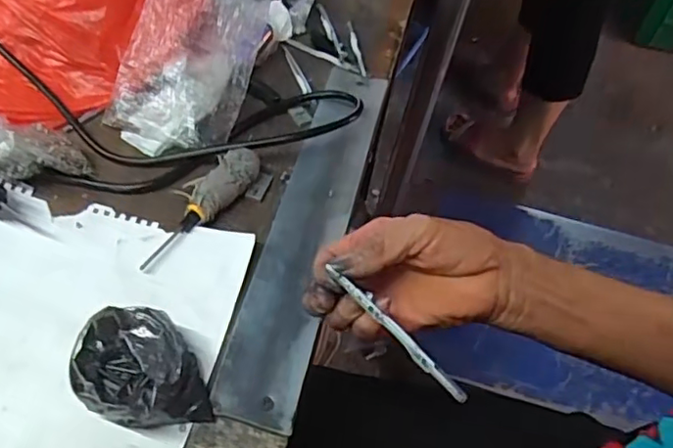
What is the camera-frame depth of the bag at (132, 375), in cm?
34.7
